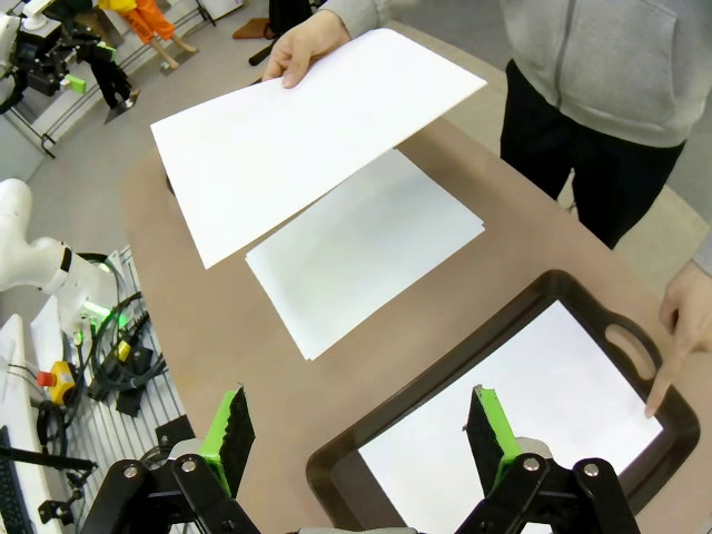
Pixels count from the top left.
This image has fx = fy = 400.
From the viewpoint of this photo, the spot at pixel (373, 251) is 55.4 centimeters away.
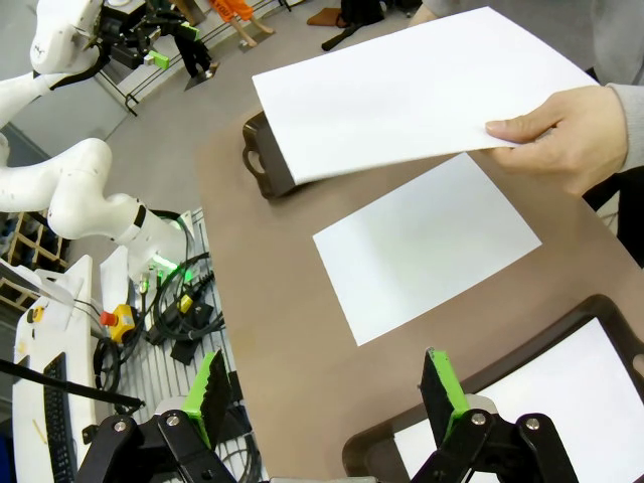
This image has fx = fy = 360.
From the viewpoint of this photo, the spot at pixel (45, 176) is 62.2 centimeters away.
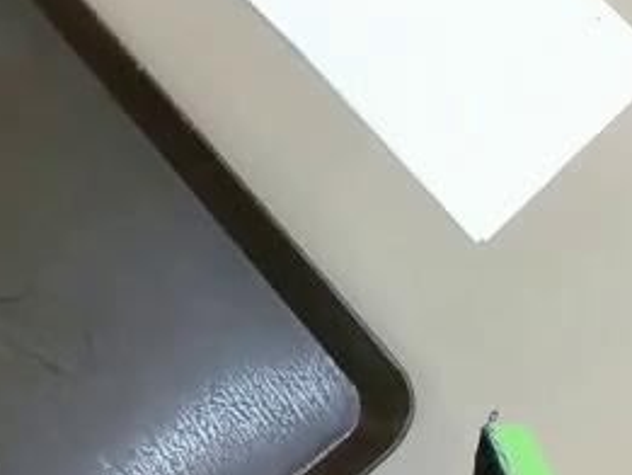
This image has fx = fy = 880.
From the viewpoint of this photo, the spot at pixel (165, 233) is 48.1 centimeters away.
